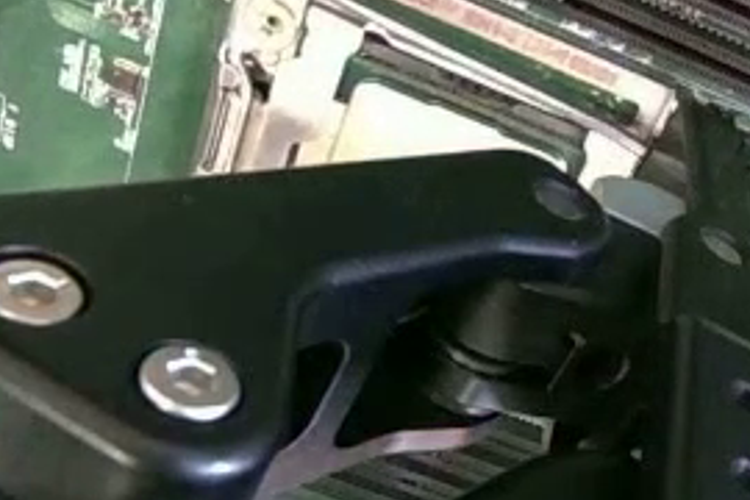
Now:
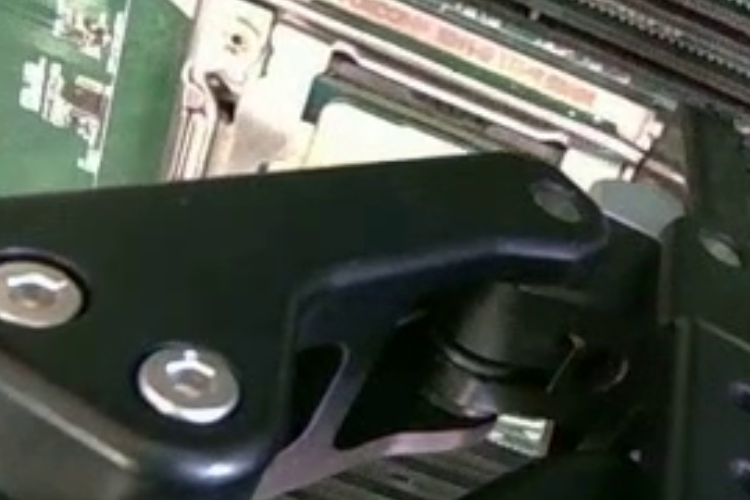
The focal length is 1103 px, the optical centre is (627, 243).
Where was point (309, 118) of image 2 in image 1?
[341, 97]
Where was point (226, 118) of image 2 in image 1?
[260, 97]
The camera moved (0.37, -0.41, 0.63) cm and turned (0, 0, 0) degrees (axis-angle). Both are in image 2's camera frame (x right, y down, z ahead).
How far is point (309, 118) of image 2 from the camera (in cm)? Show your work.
In image 1: (341, 97)
Lens distortion: small
Without the rotation = (341, 97) rotated by (0, 0, 0) degrees = (341, 97)
Disparity in x = 341 - 309 = 32 px
Pixels from centre = 341 - 627 = -286 px
Depth = (focal length * move right - pixels from centre * move ahead) / disparity = (1103 * 0.37 - (-286) * 0.63) / 32 = (408.11 - (-180.18)) / 32 = 588.29 / 32 = 18.4 cm
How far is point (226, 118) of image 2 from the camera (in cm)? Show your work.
In image 1: (260, 97)
Lens distortion: small
Without the rotation = (260, 97) rotated by (0, 0, 0) degrees = (260, 97)
Disparity in x = 260 - 226 = 34 px
Pixels from centre = 260 - 627 = -367 px
Depth = (focal length * move right - pixels from centre * move ahead) / disparity = (1103 * 0.37 - (-367) * 0.63) / 34 = (408.11 - (-231.21)) / 34 = 639.32 / 34 = 18.8 cm
